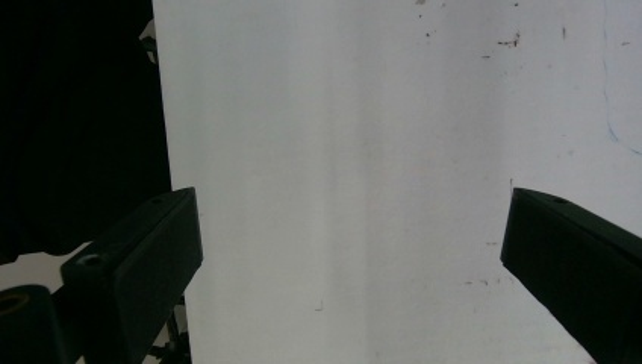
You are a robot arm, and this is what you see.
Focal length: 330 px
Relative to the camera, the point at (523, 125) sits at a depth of 0.218 meters.
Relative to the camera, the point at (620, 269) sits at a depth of 0.062 meters.
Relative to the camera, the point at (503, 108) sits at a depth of 0.218 meters.
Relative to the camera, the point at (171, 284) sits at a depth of 0.079 meters.
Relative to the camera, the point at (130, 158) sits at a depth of 0.335 meters.
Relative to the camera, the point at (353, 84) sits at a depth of 0.223 meters.
